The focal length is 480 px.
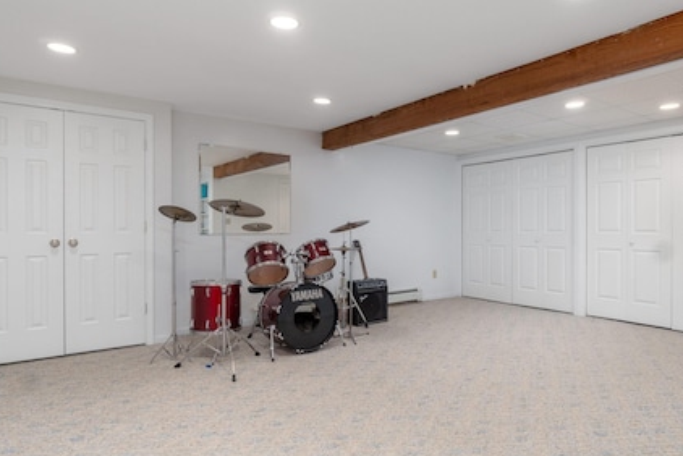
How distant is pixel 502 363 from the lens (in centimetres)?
364

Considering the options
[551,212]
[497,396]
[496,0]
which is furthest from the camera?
[551,212]

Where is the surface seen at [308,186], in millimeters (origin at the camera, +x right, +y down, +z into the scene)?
(-358, -473, 5588)

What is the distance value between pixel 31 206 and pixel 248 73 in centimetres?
206

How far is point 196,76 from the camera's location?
375 cm

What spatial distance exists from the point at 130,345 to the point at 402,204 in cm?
362

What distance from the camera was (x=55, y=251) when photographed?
13.5ft

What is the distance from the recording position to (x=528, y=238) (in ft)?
19.7

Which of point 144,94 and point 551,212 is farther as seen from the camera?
point 551,212

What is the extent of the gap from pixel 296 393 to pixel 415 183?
4092 mm

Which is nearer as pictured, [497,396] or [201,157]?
[497,396]

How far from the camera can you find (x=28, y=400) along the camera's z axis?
10.3ft

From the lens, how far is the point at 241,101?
14.5 feet

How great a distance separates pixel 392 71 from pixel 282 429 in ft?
8.26

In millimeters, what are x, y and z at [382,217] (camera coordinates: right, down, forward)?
(563, -136, 6251)

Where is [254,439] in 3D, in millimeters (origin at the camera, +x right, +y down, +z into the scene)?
(-427, 1068, 2455)

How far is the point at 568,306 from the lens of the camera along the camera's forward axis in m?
5.55

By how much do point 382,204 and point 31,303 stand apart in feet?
12.6

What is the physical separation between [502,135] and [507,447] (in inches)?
158

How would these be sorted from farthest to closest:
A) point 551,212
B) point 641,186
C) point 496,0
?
1. point 551,212
2. point 641,186
3. point 496,0

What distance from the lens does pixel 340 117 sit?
4.96 m

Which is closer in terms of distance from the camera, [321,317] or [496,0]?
[496,0]

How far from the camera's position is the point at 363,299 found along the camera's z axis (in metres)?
5.22
